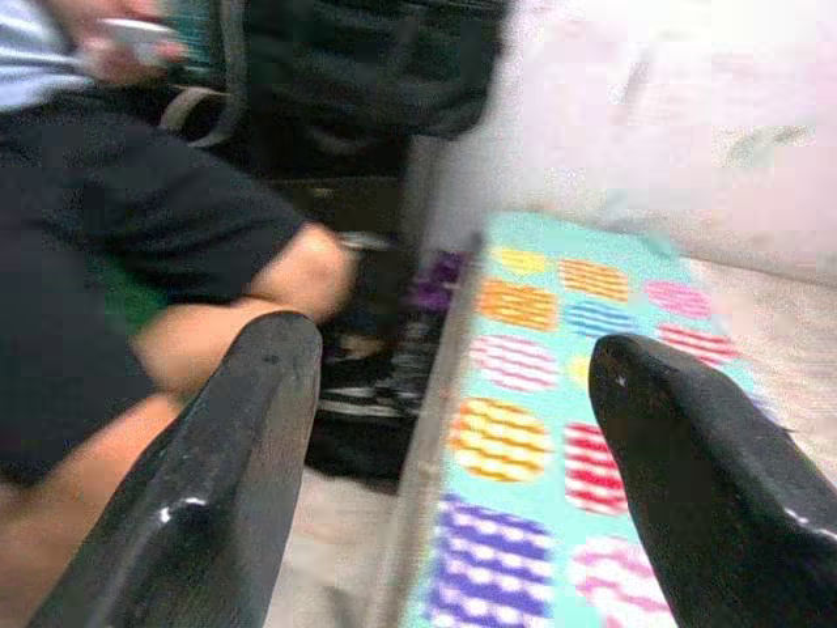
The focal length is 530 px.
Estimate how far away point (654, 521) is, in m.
0.079
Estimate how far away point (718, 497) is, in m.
0.063
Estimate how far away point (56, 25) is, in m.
0.637
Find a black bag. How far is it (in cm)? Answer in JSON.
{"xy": [387, 68], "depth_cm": 85.4}
